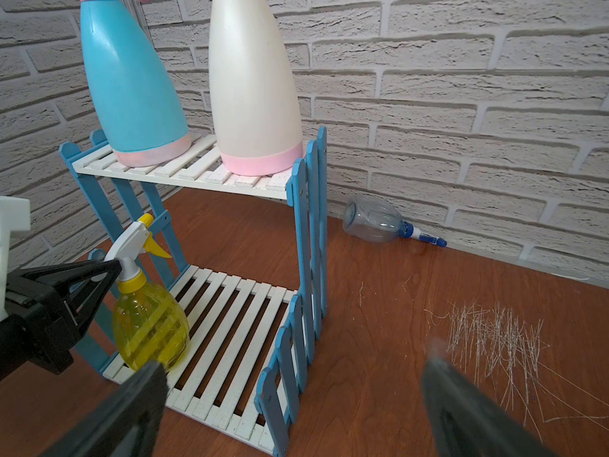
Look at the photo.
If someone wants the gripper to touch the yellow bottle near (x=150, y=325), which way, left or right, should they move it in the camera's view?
left
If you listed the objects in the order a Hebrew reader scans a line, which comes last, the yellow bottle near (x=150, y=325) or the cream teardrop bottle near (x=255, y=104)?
the yellow bottle
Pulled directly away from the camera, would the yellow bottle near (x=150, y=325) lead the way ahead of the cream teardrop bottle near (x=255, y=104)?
yes
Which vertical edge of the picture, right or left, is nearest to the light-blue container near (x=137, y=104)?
left
